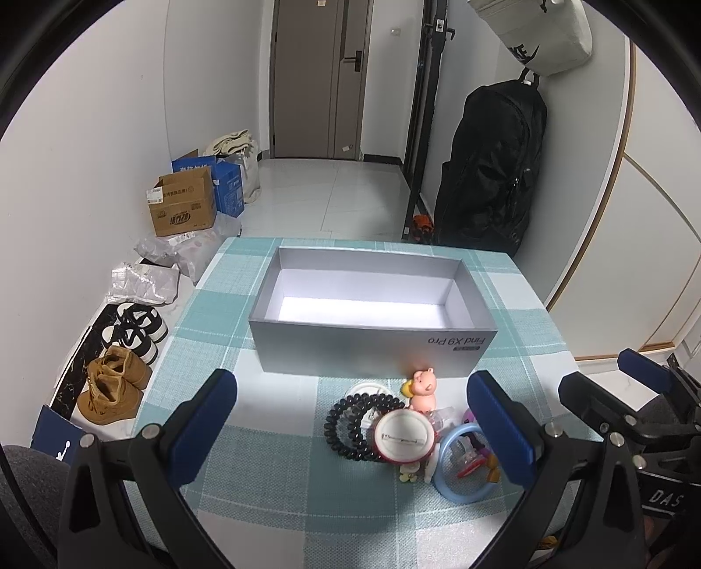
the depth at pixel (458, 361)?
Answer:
I'd say 20.3 cm.
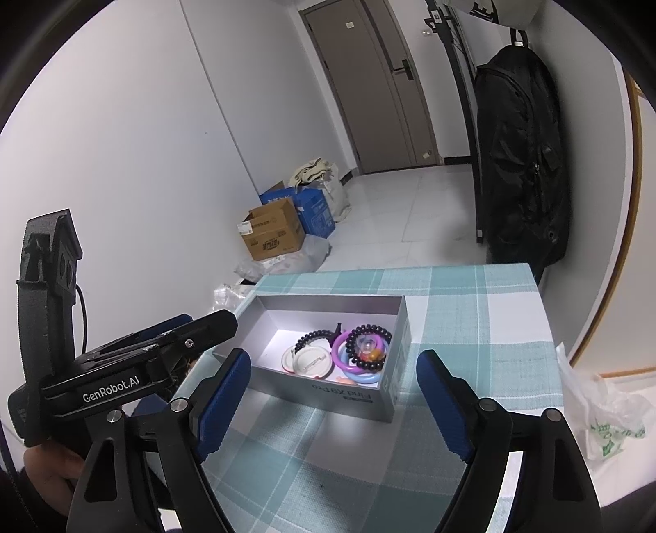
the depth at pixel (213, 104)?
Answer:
I'd say 96.9 cm.
